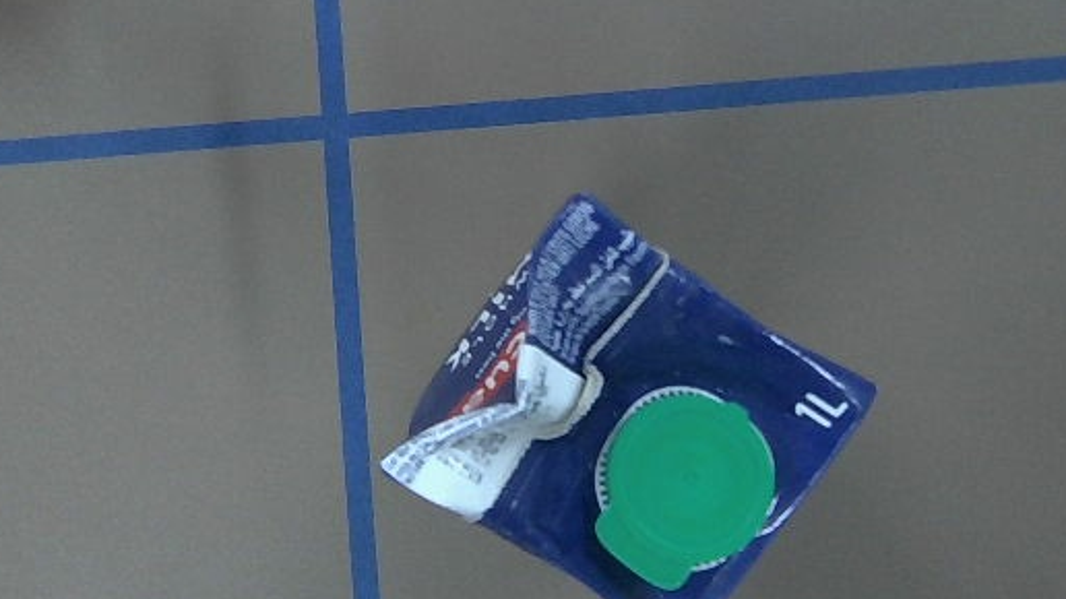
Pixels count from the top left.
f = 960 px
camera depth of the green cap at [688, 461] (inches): 6.9
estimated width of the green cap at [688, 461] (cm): 3.5
